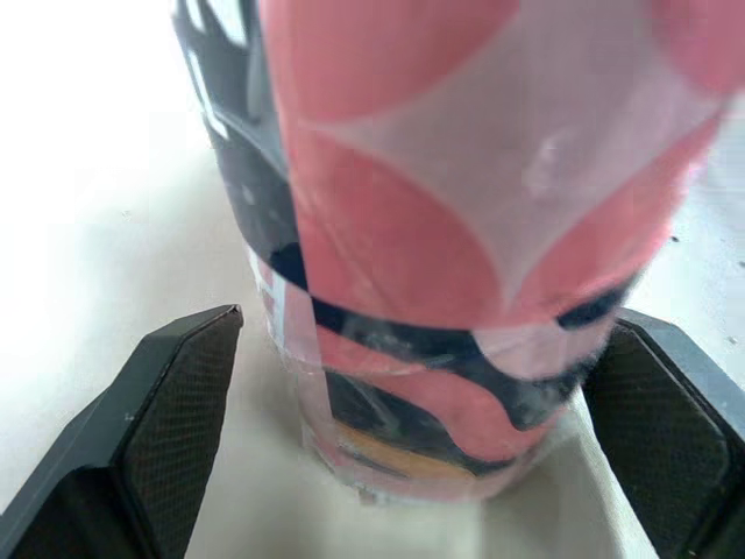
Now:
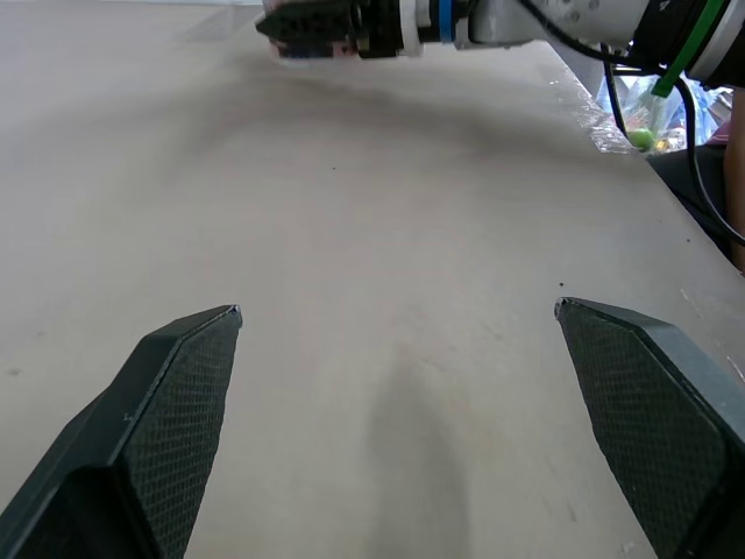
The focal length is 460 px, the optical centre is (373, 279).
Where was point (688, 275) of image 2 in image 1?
out of view
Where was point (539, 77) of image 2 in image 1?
out of view
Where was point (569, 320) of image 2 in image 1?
on the gripper
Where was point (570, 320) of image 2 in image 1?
on the gripper
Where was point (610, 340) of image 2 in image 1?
on the gripper
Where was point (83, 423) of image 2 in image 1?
on the gripper
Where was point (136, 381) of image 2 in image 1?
on the gripper
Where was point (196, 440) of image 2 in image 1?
on the gripper
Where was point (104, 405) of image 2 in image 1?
on the gripper
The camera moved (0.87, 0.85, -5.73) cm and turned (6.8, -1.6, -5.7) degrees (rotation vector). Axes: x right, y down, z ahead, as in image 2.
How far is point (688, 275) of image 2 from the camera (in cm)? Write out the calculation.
In image 1: out of view, so can't triangulate
Depth ~ 19.0 cm
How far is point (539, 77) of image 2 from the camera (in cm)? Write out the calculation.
In image 1: out of view, so can't triangulate
Depth ~ 39.1 cm
